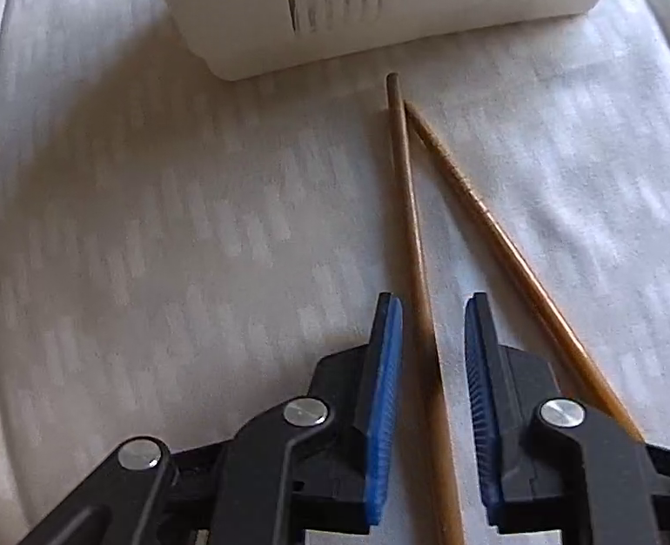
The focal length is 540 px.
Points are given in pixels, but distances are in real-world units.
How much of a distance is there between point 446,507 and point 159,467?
0.08m

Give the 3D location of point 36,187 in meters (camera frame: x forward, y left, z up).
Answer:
(0.152, 0.097, 0.022)

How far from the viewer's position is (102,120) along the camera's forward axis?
15.4 centimetres

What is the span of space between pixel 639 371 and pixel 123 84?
17.8cm

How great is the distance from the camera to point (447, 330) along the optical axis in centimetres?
13.7

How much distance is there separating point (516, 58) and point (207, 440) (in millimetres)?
143

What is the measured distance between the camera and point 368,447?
0.08 m

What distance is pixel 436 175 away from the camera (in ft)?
0.47

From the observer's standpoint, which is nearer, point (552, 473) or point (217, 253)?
point (552, 473)

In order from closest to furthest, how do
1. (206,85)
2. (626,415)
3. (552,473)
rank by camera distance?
1. (552,473)
2. (626,415)
3. (206,85)

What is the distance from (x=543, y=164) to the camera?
143mm

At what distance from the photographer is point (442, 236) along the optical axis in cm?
14.1

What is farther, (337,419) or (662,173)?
(662,173)

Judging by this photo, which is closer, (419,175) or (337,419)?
(337,419)

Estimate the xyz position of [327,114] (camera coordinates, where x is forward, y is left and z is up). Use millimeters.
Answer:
(149, 3, 45)

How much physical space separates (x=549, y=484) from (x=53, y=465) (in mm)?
135

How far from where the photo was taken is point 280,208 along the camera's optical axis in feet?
0.48

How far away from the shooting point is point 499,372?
9.3 centimetres

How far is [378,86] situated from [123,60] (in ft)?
0.28

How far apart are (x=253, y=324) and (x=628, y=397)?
104mm

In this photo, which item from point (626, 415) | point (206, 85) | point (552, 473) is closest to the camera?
point (552, 473)

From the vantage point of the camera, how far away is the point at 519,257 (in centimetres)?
13.6

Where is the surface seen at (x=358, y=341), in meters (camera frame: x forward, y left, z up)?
(0.138, -0.006, -0.018)
